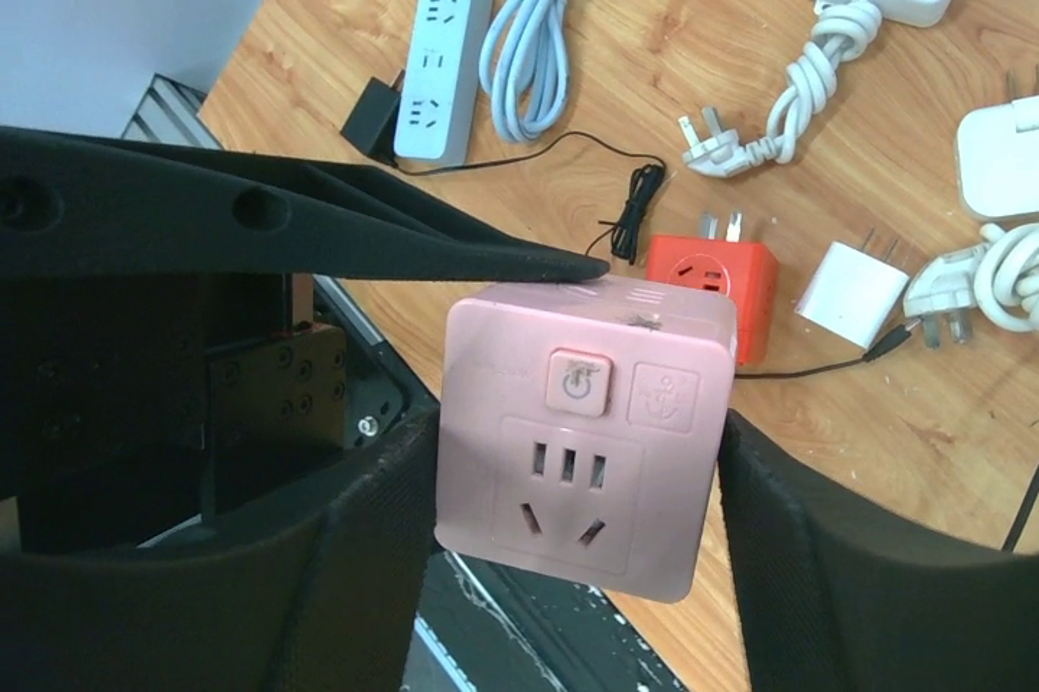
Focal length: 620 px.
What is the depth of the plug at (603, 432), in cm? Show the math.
True span ~ 5.7 cm
Opposite edges: (440, 406), (716, 451)
Span in pixels = sqrt((716 - 440)**2 + (451 - 406)**2) = 280 px
Distance from the camera = focal length * true span / span in pixels = 620 * 5.7 / 280 = 12.6 cm
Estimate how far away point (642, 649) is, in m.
0.377
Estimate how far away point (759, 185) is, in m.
0.357
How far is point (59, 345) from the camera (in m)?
0.108
